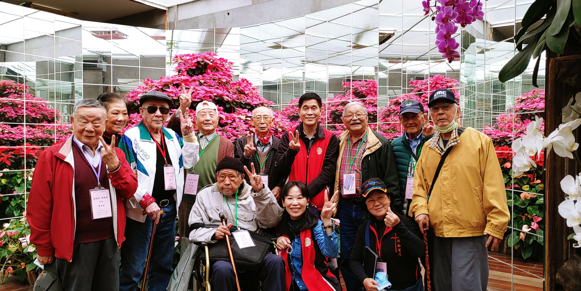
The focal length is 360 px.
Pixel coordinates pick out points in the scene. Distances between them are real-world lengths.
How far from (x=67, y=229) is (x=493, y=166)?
2608 millimetres

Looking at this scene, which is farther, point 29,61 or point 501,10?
point 29,61

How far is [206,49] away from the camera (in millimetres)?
8266

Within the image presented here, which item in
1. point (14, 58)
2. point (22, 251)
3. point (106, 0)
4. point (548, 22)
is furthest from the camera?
point (106, 0)

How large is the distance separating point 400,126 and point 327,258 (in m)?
3.93

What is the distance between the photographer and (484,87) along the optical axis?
3.36 meters

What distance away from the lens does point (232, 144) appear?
3406 mm

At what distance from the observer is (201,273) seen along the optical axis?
2.72 metres

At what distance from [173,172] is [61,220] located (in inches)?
33.2

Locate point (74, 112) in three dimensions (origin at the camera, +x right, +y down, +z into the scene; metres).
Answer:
(-1.37, -0.21, 2.29)

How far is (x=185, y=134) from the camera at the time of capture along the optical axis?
296 centimetres

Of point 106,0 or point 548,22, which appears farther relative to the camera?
point 106,0

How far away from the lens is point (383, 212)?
2.53 metres

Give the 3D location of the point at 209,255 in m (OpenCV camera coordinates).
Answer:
(-0.59, 0.79, 2.61)

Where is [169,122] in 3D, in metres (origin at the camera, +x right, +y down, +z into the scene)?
(-1.10, -0.21, 3.30)

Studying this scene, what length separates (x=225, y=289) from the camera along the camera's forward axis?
2.47 meters

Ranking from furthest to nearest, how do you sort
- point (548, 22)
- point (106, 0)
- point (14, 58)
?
point (106, 0)
point (14, 58)
point (548, 22)

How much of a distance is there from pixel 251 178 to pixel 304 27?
5407 millimetres

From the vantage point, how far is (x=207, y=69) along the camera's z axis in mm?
4254

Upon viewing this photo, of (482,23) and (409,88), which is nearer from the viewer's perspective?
(482,23)

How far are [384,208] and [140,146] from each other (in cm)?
187

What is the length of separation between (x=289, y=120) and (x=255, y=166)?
4158 mm

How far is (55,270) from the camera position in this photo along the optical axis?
7.18 ft
